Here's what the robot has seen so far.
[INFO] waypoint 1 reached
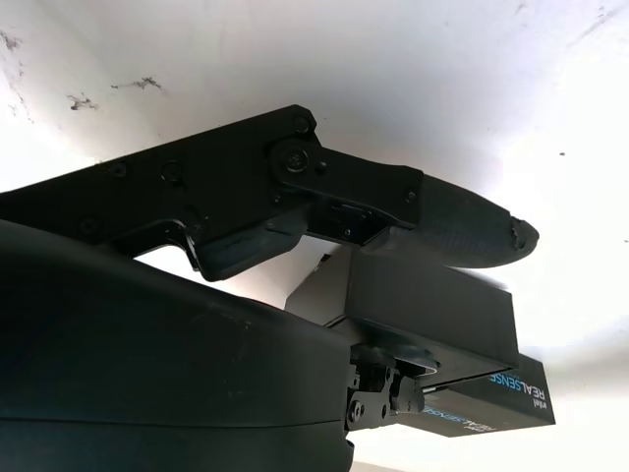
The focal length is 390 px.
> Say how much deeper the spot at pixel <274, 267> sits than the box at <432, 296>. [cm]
4.4
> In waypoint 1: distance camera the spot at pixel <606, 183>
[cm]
13.3
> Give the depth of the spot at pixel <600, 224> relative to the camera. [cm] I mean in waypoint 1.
14.9
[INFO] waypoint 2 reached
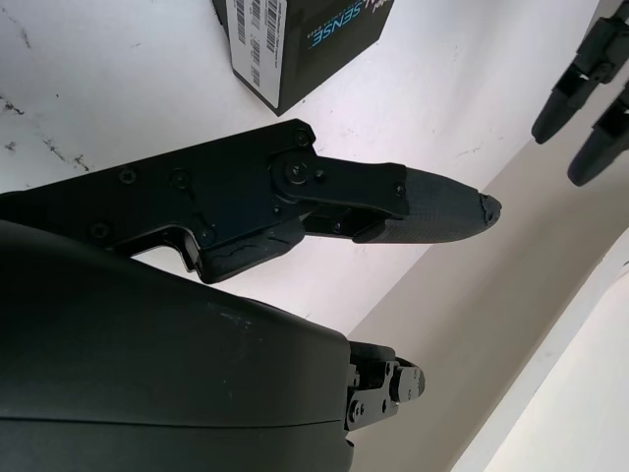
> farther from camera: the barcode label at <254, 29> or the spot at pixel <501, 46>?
spot at pixel <501, 46>
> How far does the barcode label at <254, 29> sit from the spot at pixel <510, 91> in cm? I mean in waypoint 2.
61.8
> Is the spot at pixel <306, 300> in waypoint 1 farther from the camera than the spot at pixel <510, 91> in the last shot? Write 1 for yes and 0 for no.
0
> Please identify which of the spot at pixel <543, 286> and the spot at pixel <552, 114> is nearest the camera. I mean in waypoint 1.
spot at pixel <552, 114>
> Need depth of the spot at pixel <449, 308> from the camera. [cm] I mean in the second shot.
88.8
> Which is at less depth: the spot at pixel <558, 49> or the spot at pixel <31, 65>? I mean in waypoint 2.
spot at pixel <31, 65>
